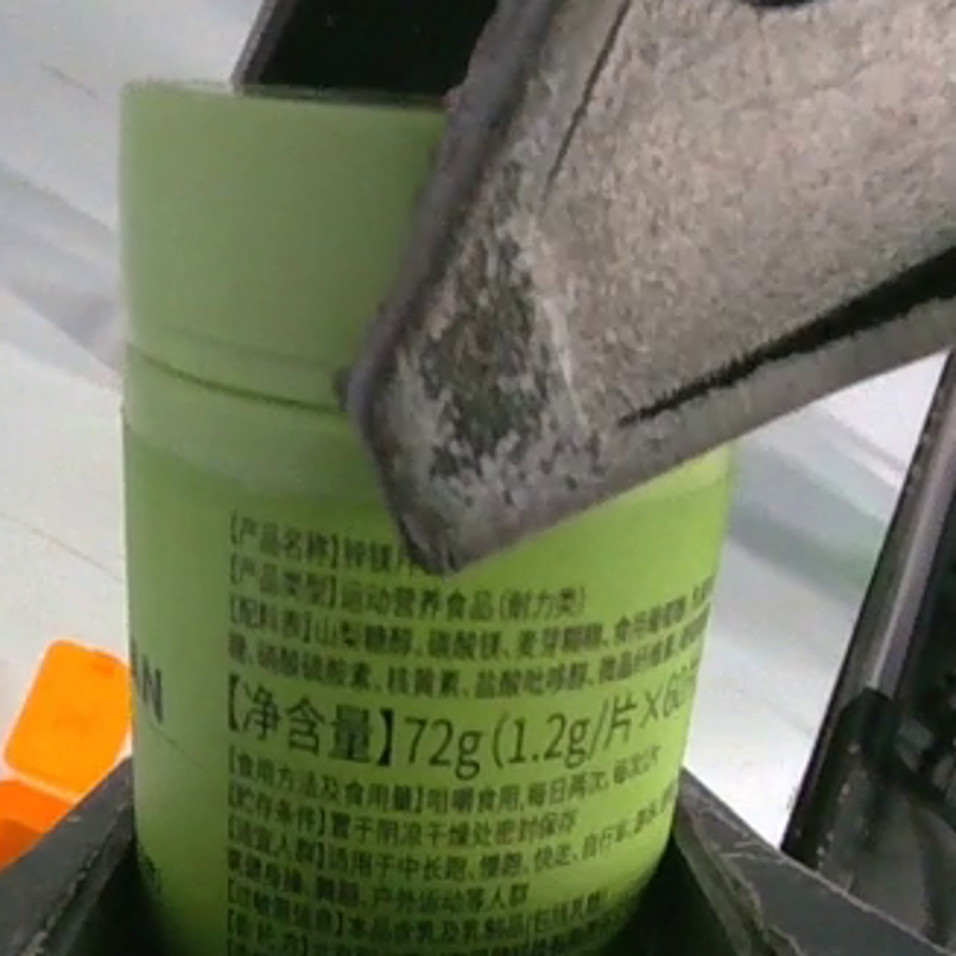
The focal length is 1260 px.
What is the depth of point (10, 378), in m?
0.43
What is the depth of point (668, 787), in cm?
11.4
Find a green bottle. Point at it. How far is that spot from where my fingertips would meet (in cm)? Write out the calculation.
Where the fingertips would meet: at (413, 785), depth: about 14.9 cm
Green bottle: at (404, 726), depth: about 9.7 cm
Forward = object depth - fingertip depth = 9.7 - 14.9 = -5.2 cm
Right of the fingertips: about 0.0 cm
Down from the fingertips: about -1.1 cm
Distance = sqrt(forward^2 + right^2 + down^2) = sqrt((-5.2)^2 + 0.0^2 + (-1.1)^2) = 5.3 cm
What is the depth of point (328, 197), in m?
0.08
